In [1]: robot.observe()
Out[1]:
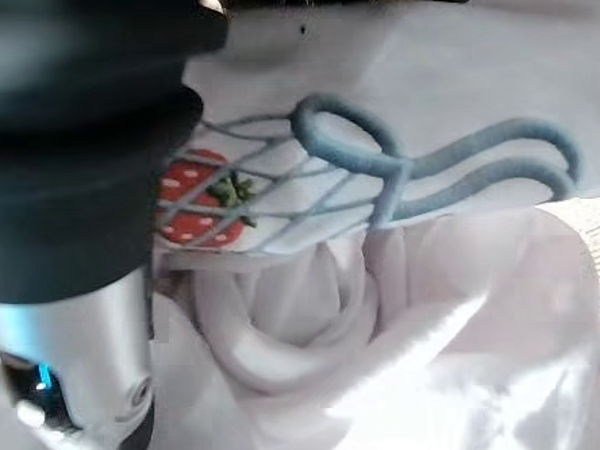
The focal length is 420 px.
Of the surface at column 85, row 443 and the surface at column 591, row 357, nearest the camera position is the surface at column 85, row 443.
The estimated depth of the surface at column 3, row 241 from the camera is 6.1 centimeters.
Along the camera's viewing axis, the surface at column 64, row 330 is 7.4 centimeters out.
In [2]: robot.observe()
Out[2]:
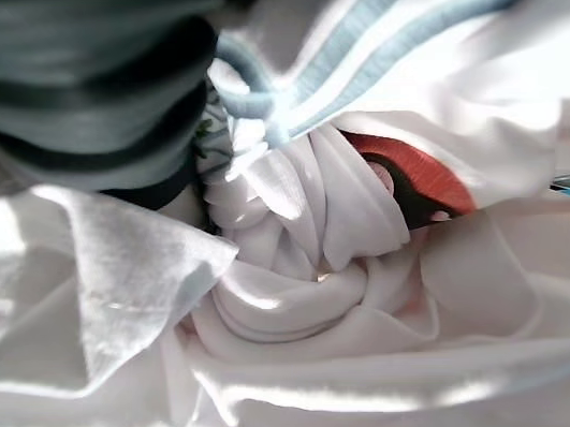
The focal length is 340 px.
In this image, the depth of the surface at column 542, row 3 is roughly 7.9 centimeters.
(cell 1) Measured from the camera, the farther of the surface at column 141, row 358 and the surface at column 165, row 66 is the surface at column 141, row 358.
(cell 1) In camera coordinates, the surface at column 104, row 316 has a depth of 7.5 centimeters.
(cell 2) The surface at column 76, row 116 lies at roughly 6.4 centimeters from the camera.
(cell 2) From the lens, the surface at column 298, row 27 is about 7.8 centimeters away.
